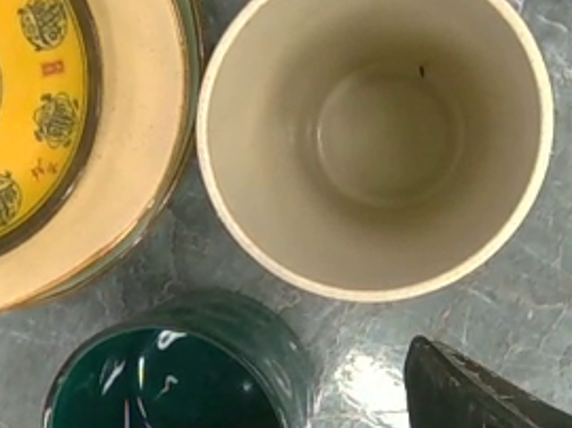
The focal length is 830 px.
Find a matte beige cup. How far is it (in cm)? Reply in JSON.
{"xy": [376, 128], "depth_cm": 32.8}
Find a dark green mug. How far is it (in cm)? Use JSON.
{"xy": [179, 409], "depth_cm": 36.2}
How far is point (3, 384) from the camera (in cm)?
39.1
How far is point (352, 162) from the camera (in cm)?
33.3
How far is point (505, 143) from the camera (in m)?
0.240
